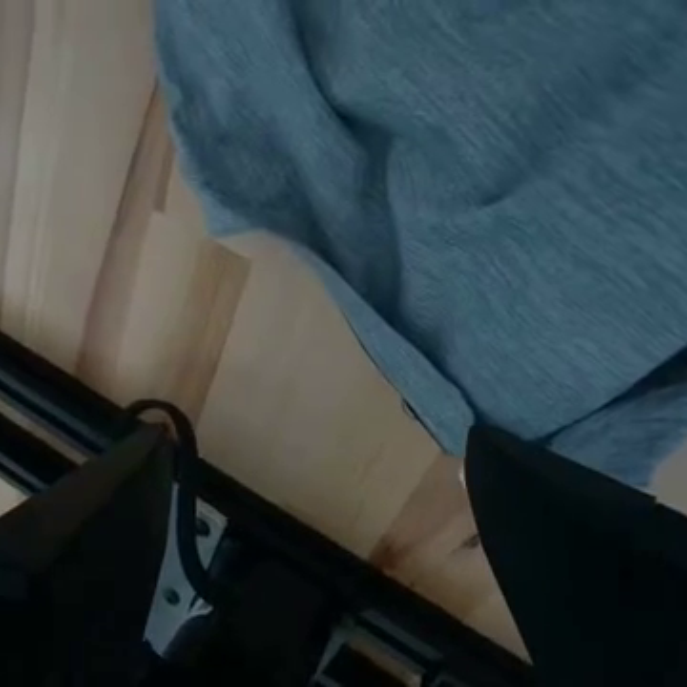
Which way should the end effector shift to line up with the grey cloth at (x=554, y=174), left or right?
Confirmed: right.

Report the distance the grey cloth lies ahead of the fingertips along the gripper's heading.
Still 8.1 cm.

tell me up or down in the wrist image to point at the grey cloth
Up, toward the grey cloth.

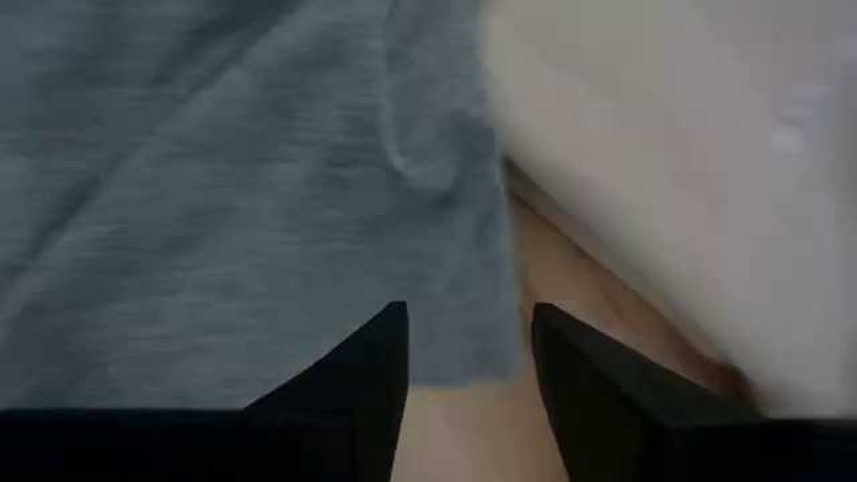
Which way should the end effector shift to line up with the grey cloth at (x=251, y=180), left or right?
Confirmed: left.

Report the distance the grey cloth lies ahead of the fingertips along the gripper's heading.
Still 5.2 cm.

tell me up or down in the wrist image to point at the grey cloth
Up, toward the grey cloth.

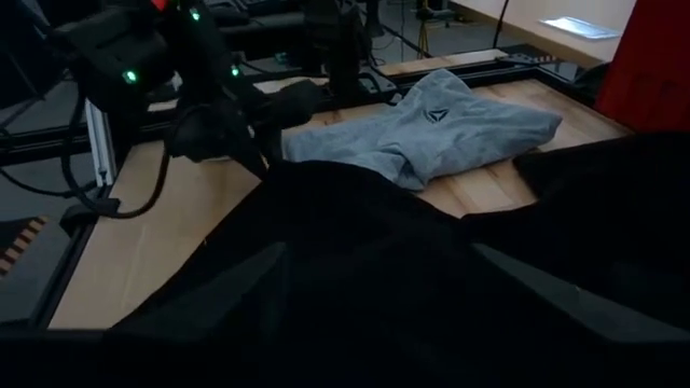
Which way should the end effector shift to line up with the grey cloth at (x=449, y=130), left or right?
Confirmed: right.

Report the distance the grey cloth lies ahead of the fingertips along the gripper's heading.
Still 35.6 cm.

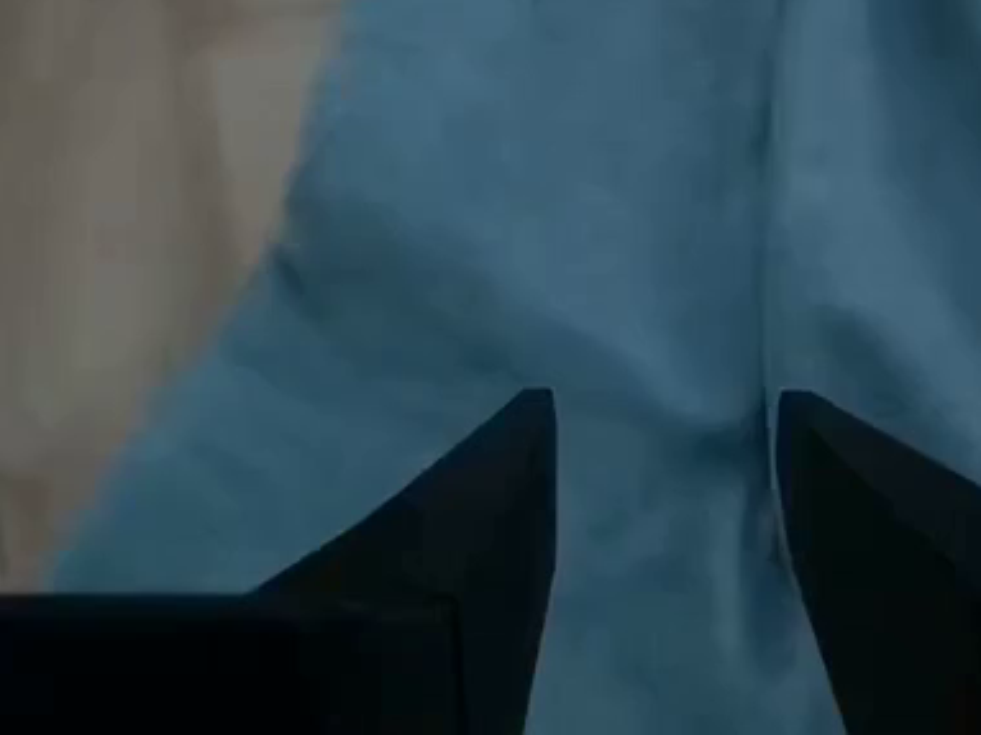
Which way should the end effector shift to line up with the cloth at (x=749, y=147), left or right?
Confirmed: right.

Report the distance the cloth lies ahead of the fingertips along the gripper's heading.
Still 8.0 cm.

